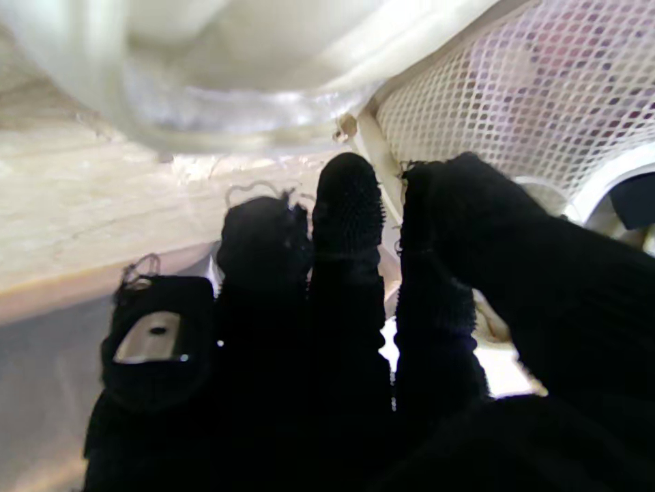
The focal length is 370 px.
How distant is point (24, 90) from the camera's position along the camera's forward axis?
11.8 centimetres

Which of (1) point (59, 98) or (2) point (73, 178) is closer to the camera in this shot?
(1) point (59, 98)

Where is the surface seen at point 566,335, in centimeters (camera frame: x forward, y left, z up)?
(6.2, -4.0, -1.5)

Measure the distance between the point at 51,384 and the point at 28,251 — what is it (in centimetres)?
15.6

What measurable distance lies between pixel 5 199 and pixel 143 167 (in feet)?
0.23

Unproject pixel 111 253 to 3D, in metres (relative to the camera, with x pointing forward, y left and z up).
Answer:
(0.381, 0.225, -0.007)

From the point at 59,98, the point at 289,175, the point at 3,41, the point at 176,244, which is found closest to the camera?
the point at 3,41

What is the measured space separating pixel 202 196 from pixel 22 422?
27.2cm

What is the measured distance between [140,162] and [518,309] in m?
0.20

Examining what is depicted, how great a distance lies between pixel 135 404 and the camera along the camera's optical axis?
0.07 m

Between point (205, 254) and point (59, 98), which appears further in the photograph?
point (205, 254)

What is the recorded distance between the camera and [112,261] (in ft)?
1.37

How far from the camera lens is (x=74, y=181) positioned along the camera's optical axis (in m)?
0.19

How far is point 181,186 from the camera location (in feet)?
0.86

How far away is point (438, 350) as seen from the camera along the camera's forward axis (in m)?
0.11

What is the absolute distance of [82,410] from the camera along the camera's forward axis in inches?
14.30

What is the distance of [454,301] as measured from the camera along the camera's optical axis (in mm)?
106

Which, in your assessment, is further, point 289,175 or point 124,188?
point 289,175

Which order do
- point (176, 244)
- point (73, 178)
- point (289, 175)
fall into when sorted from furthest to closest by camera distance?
point (176, 244), point (289, 175), point (73, 178)

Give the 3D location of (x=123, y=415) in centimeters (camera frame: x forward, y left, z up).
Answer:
(7.5, 4.2, -3.5)

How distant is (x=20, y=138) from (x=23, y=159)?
19mm

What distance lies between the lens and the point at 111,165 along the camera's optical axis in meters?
0.19

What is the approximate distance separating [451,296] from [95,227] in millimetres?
282
